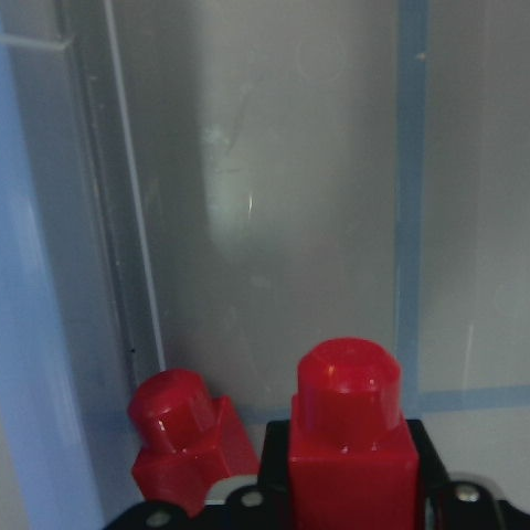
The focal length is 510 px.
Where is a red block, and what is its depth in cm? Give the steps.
Pixel: (353, 458)
Opposite edges: (291, 439), (409, 431)
Size in pixels = sqrt((409 - 291)^2 + (439 - 431)^2) = 118 px
Actual size: about 2.9 cm
Distance = focal length * actual size / size in pixels = 510 * 2.9 / 118 = 12.5 cm
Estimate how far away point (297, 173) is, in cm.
17.9
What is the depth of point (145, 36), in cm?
16.3
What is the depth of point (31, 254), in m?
0.141
